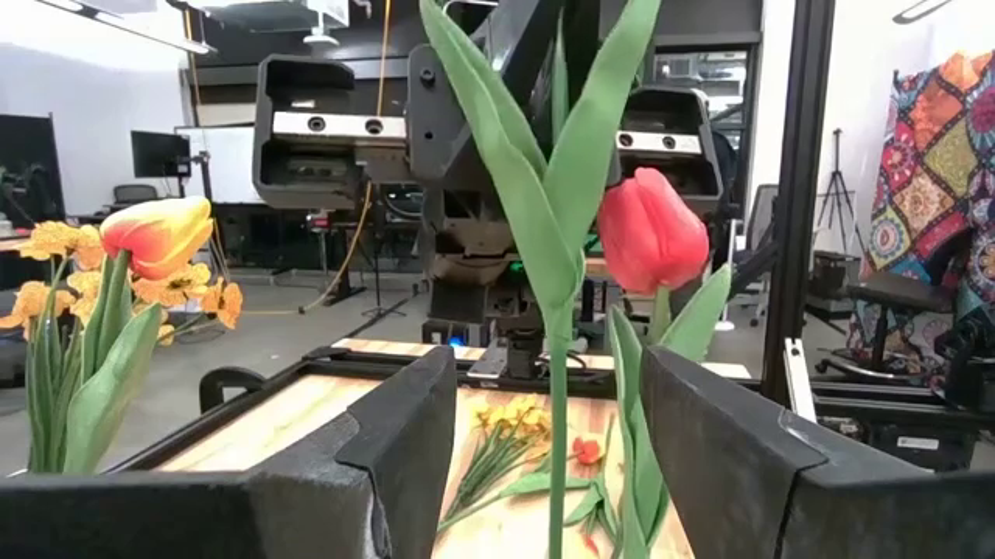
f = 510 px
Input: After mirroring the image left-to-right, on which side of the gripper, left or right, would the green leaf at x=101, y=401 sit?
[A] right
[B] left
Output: A
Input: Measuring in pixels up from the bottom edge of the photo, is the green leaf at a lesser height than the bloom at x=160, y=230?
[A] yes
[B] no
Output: A
